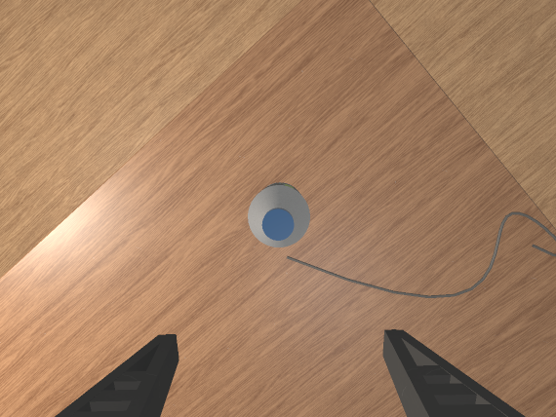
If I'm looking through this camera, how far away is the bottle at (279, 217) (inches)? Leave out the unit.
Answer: 13.8
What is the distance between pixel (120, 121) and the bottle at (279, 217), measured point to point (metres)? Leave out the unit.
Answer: 1.073
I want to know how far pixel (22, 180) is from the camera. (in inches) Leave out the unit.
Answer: 49.7
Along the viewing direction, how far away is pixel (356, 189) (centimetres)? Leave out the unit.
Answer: 55.9
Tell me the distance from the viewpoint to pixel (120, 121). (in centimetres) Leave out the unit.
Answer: 123.8
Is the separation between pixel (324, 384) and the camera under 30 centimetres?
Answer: no
